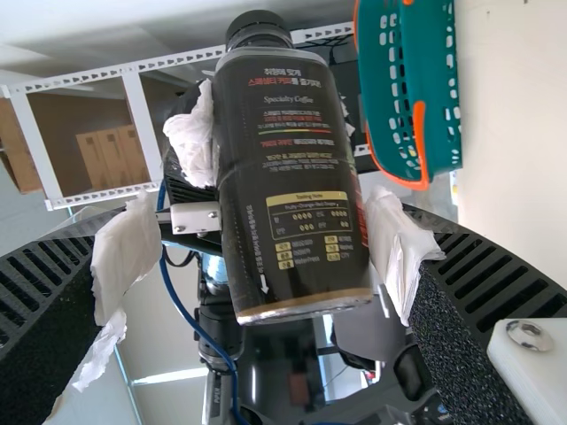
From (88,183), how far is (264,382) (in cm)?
241.5

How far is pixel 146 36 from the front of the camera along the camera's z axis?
107.6cm

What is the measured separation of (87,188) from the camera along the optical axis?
1.170 m

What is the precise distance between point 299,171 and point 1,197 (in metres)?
2.380

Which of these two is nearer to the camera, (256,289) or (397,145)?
(256,289)

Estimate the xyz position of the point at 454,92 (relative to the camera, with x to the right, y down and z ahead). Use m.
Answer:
(0.234, -0.164, 0.474)

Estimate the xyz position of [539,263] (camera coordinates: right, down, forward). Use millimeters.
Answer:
(283, 57, 381)

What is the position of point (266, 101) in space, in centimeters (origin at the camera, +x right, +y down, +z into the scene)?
(-0.8, -4.7, 14.8)

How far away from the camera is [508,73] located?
375 mm

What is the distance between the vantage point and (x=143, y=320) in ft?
10.038

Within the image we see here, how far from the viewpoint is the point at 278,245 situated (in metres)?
0.130

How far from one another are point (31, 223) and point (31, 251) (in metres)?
2.516

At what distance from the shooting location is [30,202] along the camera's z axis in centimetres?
211.2

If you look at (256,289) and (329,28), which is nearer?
(256,289)

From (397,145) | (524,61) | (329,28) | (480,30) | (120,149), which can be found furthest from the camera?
(120,149)

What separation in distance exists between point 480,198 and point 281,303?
1.476ft

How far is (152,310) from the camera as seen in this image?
303.1 centimetres

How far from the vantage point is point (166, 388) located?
3.214 m

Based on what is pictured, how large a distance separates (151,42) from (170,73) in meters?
0.118

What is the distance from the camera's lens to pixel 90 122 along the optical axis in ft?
4.192

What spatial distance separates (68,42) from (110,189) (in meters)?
0.441

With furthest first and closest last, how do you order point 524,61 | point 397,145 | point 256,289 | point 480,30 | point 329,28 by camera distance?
1. point 329,28
2. point 397,145
3. point 480,30
4. point 524,61
5. point 256,289

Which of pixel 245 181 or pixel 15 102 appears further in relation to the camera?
pixel 15 102
